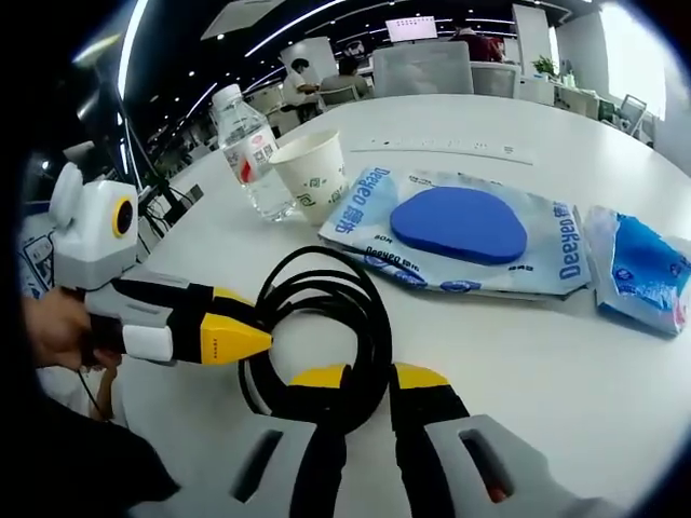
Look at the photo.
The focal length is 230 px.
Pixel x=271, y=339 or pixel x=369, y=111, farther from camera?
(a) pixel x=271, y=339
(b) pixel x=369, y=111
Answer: b
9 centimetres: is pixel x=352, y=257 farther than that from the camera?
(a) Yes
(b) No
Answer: a
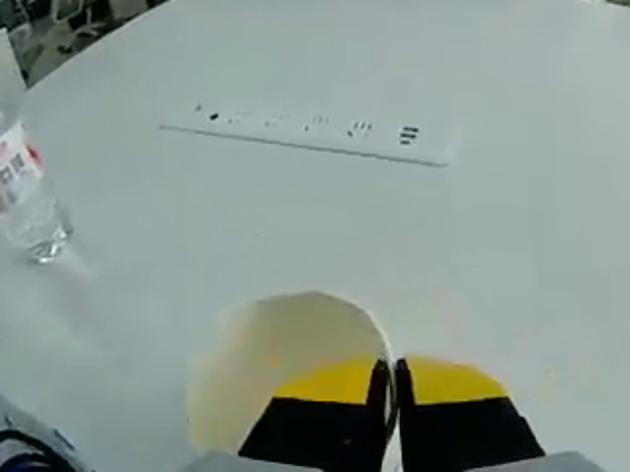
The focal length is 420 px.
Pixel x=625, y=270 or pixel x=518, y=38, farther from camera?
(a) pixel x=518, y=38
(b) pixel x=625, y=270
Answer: a
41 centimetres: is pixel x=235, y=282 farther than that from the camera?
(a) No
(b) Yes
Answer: a
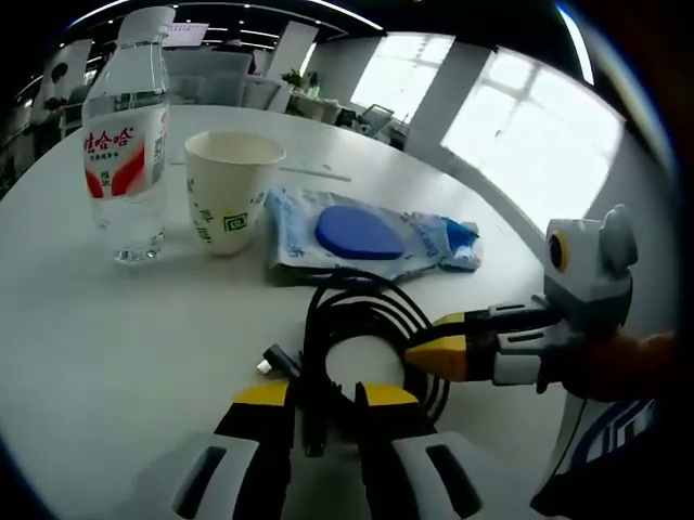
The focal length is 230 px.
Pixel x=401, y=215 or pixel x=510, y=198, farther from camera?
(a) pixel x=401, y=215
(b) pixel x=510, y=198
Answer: b
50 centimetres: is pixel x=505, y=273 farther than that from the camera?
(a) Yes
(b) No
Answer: b
